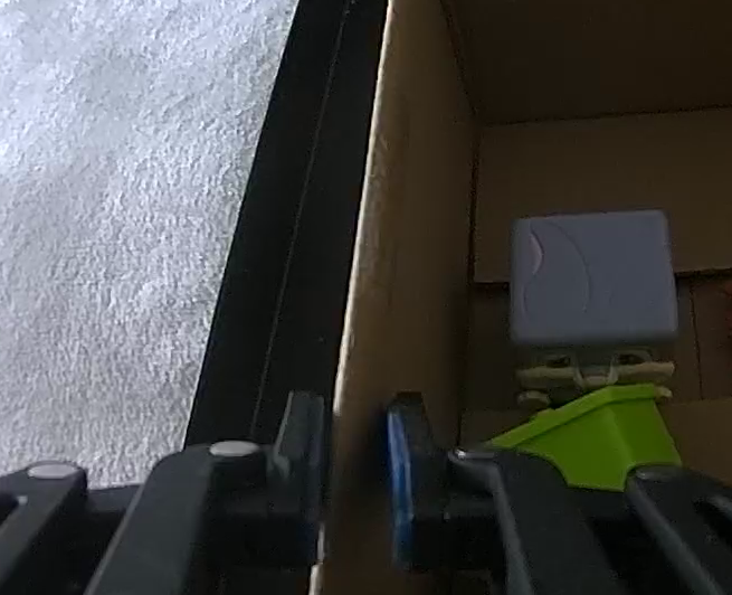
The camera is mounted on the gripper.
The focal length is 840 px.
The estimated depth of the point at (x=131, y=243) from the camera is 0.32 m.
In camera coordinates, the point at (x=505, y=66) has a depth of 0.25 m.
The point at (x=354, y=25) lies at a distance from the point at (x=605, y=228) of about 0.17 m.
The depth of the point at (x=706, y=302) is 0.22 m.
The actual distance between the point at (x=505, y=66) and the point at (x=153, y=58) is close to 0.21 m.
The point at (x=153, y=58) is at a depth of 0.39 m.
